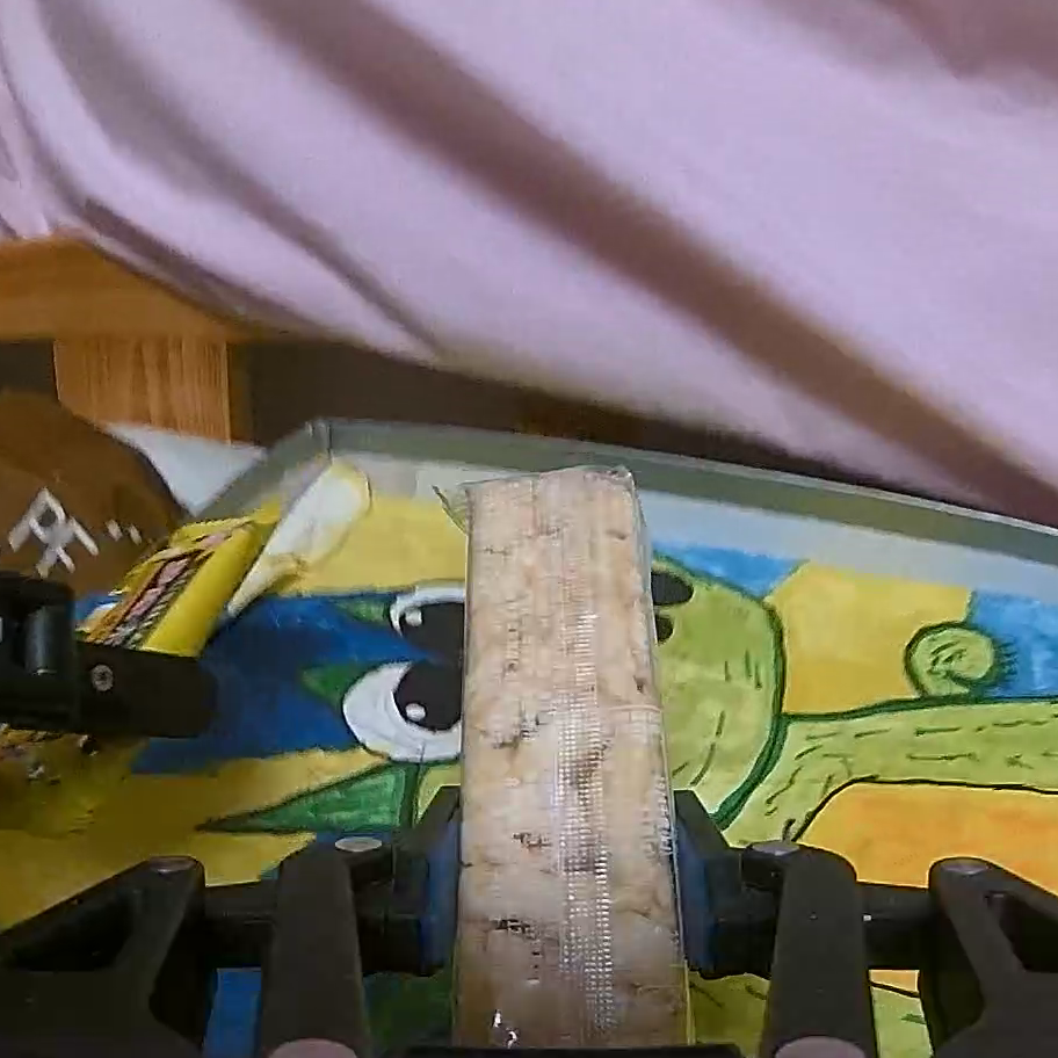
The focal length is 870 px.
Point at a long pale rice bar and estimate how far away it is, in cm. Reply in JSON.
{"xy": [567, 947], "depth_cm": 11.4}
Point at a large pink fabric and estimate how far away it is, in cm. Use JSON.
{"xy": [1019, 156], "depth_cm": 28.4}
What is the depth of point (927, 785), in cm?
23.2
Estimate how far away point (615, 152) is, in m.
0.272
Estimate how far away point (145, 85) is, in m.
0.316
